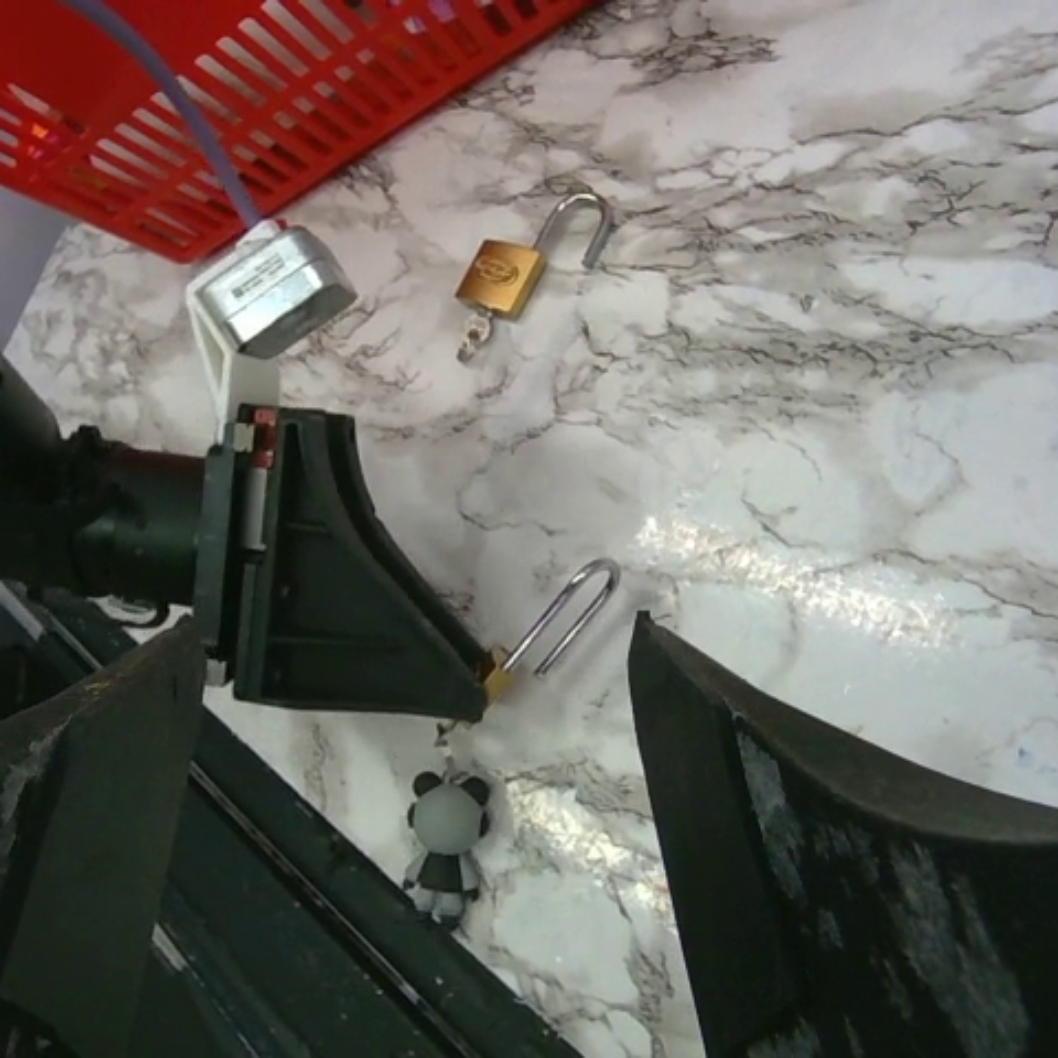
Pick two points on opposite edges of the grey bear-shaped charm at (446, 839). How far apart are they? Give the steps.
True size ≈ 5.6 cm
Edges: (438, 923), (452, 778)
Apparent size = √((452 - 438)² + (923 - 778)²) = 146 px
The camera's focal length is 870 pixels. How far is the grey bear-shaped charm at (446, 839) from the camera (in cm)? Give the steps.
Depth = focal length × true size / apparent size = 870 × 5.6 / 146 = 33.4 cm
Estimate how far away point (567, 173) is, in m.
0.41
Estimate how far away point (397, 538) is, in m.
0.40
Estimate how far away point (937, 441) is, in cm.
28.1
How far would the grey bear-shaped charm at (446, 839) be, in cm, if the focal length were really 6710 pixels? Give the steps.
Depth = focal length × true size / apparent size = 6710 × 5.6 / 146 = 257.4 cm
